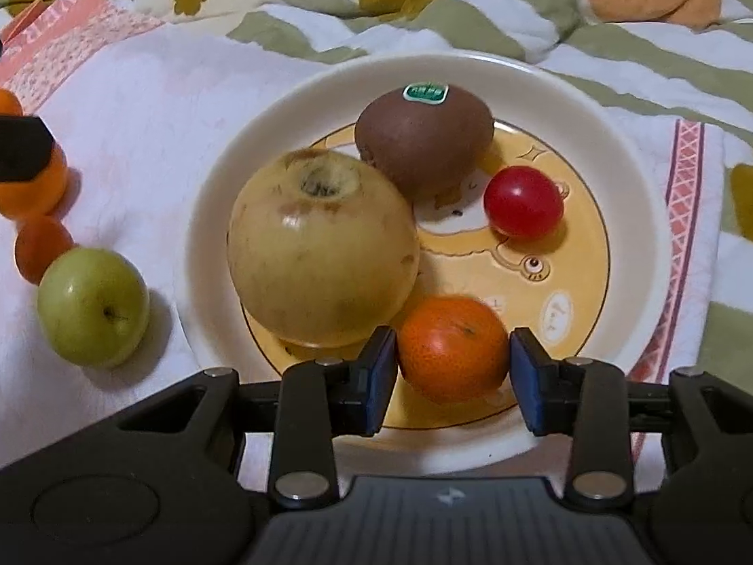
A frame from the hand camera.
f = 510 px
<question>The small orange @ (453, 348) remains still. In the picture, must the red cherry tomato @ (522, 202) travel down or up to get to it?
a) up
b) down</question>
<answer>b</answer>
<question>To drag the red cherry tomato @ (522, 202) across to the pink-white cloth @ (123, 87), does it go up or down in the image?
a) down
b) up</question>
<answer>b</answer>
<question>Tell me whether the yellow apple needs to go down or up in the image to reach the small orange @ (453, 348).
a) down
b) up</question>
<answer>a</answer>
<question>Which way across the photo must the cream plate @ (639, 209) be dragged so that it reaches the pink-white cloth @ (123, 87)? Pick right or left.
a) left
b) right</question>
<answer>a</answer>
<question>Measured against the red cherry tomato @ (522, 202), does the pink-white cloth @ (123, 87) sit left or right in the frame?
a) right
b) left</question>
<answer>b</answer>
<question>Moving the brown kiwi toward the cream plate @ (639, 209): is that a move to the left or to the right in this view?
a) left
b) right</question>
<answer>b</answer>
